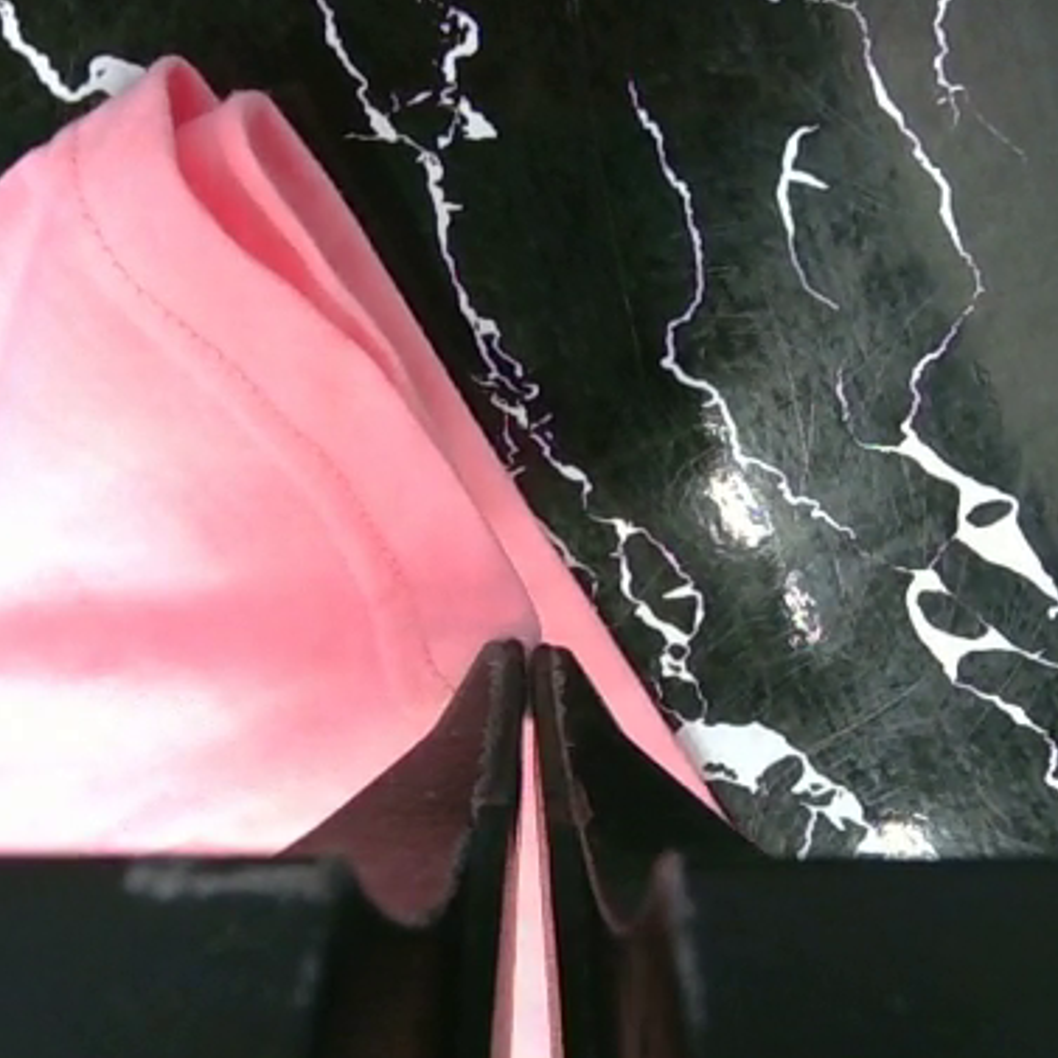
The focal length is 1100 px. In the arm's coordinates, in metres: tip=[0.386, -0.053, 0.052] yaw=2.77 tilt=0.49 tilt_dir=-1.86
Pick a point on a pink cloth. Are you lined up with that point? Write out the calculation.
Pink cloth: at (124, 531)
Spot straight below the gripper: (534, 590)
Error right in the image ≈ -0.064 m
Error up in the image ≈ 0.009 m
Image right, in the arm's axes = (cos(yaw), sin(yaw)) = (cos(2.77), sin(2.77)) = (-0.932, 0.363)
Image up, in the arm's axes = (-sin(yaw), cos(yaw)) = (-0.363, -0.932)
Move = error right × image right + error up × image up = -0.064 × (-0.932, 0.363) + 0.009 × (-0.363, -0.932) = (0.056, -0.032) m
New position = tip + move = (0.386, -0.053) + (0.056, -0.032) = (0.442, -0.085) m
Distance to move = √(0.056² + (-0.032)²) = 0.064 m
Lined up (within 0.02 m)? 0.064 ≥ 0.02, so no
